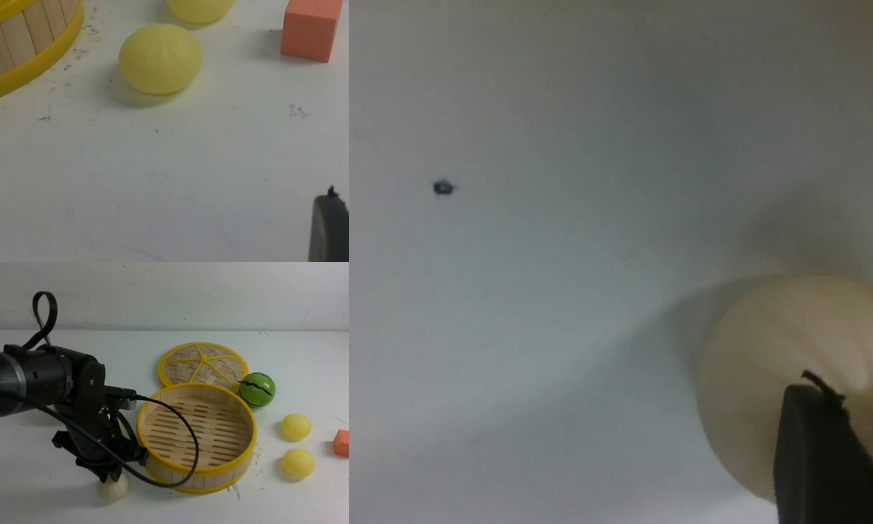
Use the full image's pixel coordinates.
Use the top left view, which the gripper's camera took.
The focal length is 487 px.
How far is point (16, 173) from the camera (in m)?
0.280
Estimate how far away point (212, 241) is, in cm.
24.2
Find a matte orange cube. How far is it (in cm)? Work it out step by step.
Location: (312, 25)
Edge pixels: (283, 18), (336, 29)
Size in pixels = sqrt((336 - 283)^2 + (29 - 18)^2) = 54 px
Physical size: about 3.5 cm
Distance = focal length * physical size / size in pixels = 487 * 3.5 / 54 = 31.6 cm
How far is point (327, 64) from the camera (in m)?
0.340
